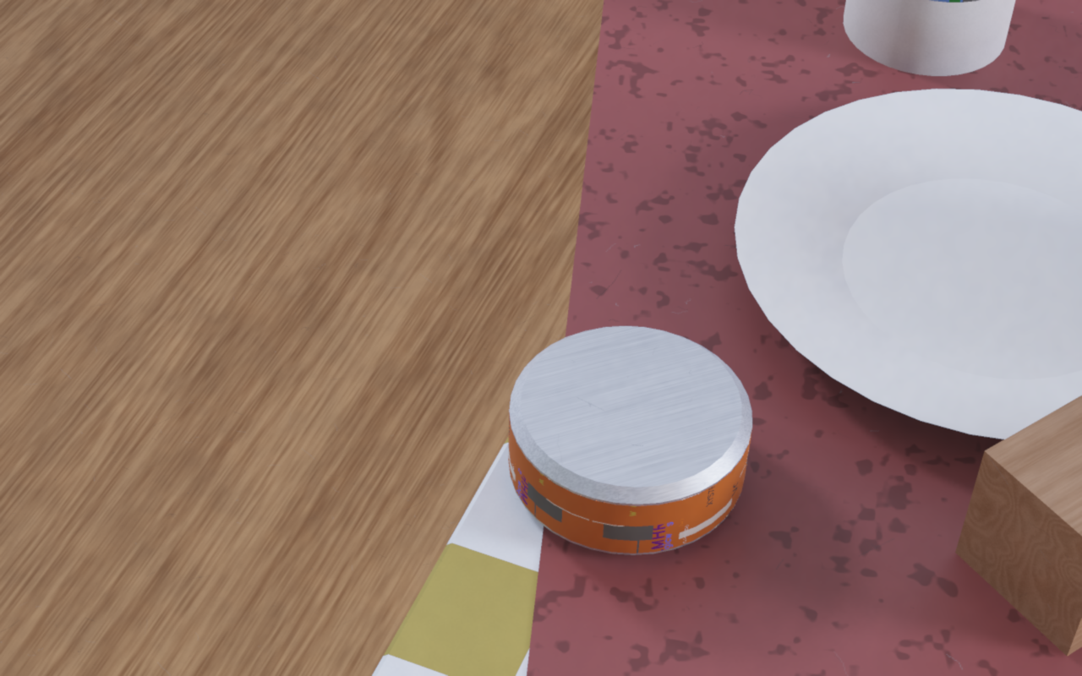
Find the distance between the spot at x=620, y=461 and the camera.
About 0.62 meters

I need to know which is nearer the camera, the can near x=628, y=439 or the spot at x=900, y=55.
The can near x=628, y=439

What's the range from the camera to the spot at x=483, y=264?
About 2.00 meters

